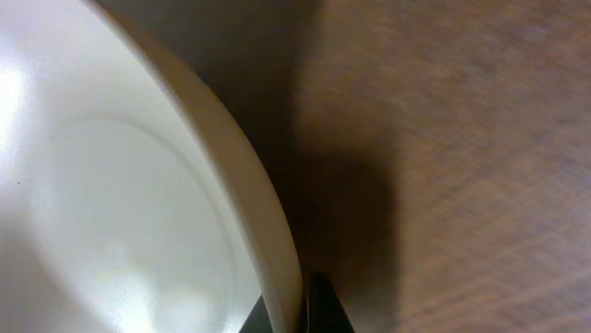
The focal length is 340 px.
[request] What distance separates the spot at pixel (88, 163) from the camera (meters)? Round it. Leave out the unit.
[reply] 0.13
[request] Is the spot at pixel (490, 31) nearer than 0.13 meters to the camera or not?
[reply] yes
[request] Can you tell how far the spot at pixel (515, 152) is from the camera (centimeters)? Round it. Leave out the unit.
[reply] 9
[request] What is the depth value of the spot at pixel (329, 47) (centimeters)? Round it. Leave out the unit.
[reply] 11
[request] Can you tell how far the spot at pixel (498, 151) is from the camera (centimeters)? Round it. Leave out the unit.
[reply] 9
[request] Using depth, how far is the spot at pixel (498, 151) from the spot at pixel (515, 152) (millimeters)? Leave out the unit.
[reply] 4
